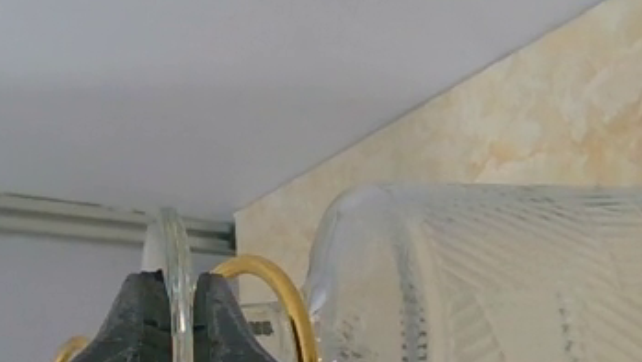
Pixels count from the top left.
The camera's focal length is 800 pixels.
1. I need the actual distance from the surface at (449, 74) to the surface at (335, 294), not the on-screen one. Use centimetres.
Estimated: 44.2cm.
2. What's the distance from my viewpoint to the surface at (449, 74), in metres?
Roughly 0.587m.
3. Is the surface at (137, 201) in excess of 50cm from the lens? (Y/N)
Y.
